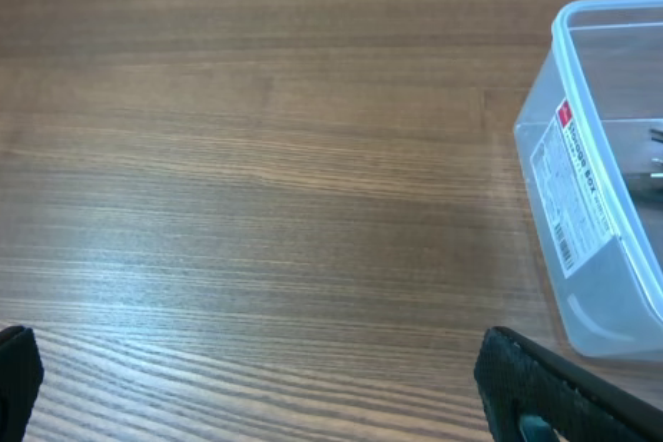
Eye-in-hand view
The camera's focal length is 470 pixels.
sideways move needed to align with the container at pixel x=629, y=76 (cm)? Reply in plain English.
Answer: In the left-right direction, the container at pixel x=629, y=76 is displaced from the claw by 23.0 cm to the right.
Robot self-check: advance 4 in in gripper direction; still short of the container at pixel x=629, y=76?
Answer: Yes
